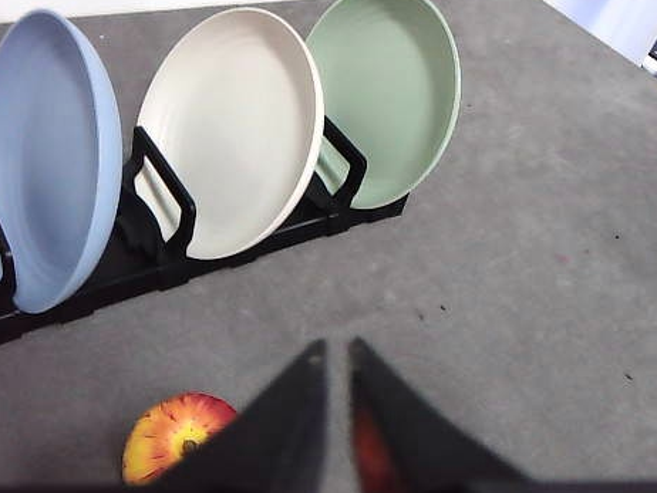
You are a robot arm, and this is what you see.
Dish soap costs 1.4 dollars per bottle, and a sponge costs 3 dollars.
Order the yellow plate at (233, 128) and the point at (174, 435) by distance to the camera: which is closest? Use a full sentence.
Comparing how far the yellow plate at (233, 128) and the point at (174, 435) are from the camera, the nearer is the point at (174, 435).
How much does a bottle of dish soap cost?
A bottle of dish soap costs 1.4 dollars.
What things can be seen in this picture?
Blue, cream and green plates, a black rack, an apple, gripper fingers
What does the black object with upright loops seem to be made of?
It seems to be made of plastic.
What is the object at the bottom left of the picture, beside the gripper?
A red and yellow apple
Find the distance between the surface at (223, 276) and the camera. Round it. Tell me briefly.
The surface at (223, 276) is at a depth of 21 inches.
